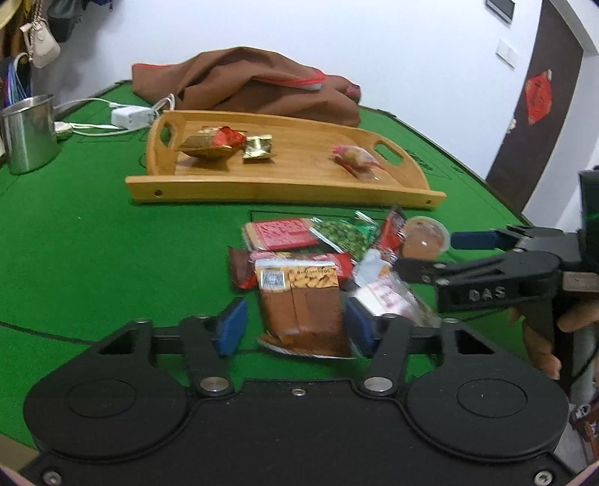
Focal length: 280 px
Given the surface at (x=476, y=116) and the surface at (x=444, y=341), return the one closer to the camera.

surface at (x=444, y=341)

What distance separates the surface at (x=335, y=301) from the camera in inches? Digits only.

6.2

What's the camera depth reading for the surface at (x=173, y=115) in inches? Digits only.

14.3

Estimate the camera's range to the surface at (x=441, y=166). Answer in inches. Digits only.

22.8

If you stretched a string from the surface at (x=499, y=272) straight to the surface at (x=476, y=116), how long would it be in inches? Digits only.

52.5

